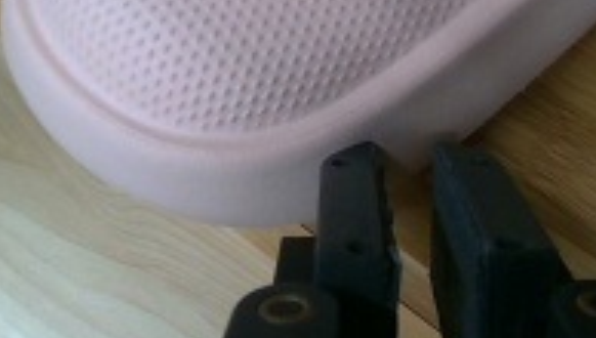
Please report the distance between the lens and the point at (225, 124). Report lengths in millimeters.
133 mm
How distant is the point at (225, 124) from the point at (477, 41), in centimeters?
5.1 cm
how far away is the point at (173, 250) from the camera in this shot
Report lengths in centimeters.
32.6 cm
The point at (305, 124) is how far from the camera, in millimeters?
113 mm
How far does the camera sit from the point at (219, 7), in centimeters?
13.8 cm
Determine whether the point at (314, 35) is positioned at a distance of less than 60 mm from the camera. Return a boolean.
false
